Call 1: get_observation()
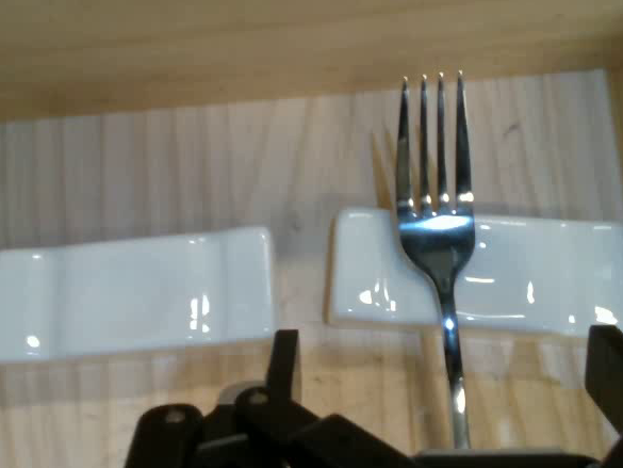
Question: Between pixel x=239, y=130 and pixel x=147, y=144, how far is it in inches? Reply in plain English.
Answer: Roughly 1.4 in.

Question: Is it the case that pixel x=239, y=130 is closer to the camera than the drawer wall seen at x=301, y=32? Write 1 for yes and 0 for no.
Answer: 0

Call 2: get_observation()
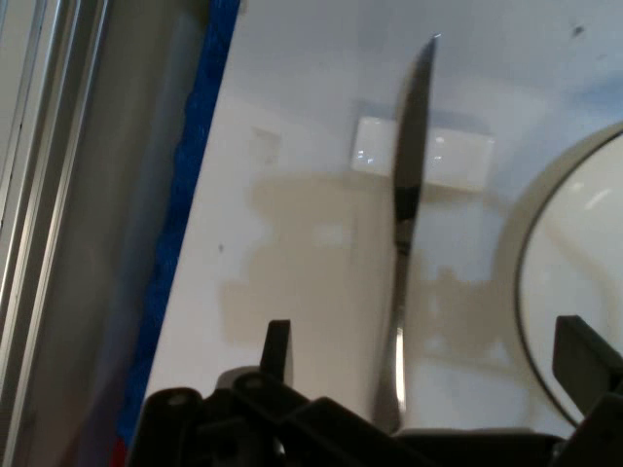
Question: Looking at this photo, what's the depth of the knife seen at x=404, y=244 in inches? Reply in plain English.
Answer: It's 13.1 in away.

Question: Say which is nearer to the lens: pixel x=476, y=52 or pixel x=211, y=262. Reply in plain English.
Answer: Pretty sure it's pixel x=476, y=52.

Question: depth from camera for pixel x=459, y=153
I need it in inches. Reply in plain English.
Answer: It's roughly 12.3 in from the lens.

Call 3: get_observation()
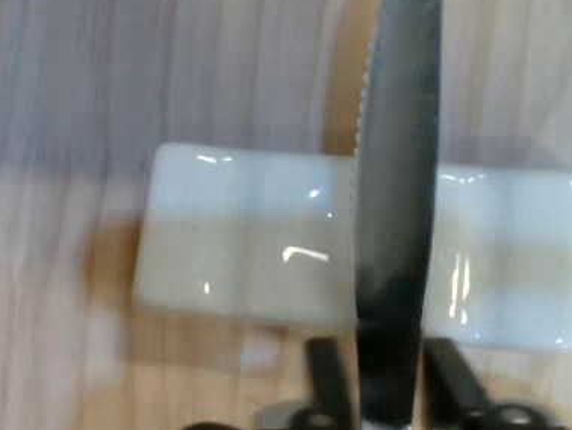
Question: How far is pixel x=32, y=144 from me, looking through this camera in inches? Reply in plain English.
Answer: About 9.6 in from the camera.

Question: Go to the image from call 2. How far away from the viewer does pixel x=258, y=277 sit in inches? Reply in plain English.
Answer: About 14.4 in from the camera.

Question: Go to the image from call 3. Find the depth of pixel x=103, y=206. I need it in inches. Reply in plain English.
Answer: That's 9.5 in.

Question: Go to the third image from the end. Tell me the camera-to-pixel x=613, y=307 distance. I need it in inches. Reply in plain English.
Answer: 8.8 in from the camera.

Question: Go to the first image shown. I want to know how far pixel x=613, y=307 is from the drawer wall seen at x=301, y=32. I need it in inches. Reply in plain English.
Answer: Around 5.6 in, point to point.

